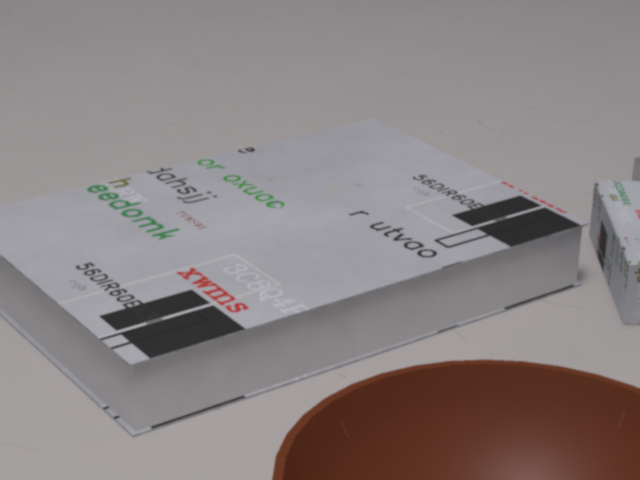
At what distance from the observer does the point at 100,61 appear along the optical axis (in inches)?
35.25

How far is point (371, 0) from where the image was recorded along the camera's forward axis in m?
1.026

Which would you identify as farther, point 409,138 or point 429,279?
point 409,138

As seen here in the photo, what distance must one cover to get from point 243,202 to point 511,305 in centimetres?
12.0

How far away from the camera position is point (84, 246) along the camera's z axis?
1.956ft

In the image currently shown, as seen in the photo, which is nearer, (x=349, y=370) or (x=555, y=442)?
(x=555, y=442)

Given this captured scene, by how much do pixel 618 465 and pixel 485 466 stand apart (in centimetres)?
4.2

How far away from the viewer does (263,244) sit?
601 mm

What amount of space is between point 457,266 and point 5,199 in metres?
0.234

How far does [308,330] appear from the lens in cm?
55.7

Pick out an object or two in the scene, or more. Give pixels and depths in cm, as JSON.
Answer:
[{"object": "book", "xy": [269, 267], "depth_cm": 58.3}]

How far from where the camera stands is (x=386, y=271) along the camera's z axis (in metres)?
0.582

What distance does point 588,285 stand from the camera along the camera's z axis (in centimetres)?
64.0

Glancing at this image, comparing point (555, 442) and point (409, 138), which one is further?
point (409, 138)

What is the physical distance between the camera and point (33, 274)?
1.879ft

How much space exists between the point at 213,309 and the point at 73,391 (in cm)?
5.9

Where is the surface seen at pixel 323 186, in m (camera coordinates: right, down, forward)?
(0.002, -0.023, 0.656)

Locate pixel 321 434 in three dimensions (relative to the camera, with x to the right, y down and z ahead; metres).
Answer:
(0.000, 0.060, 0.469)
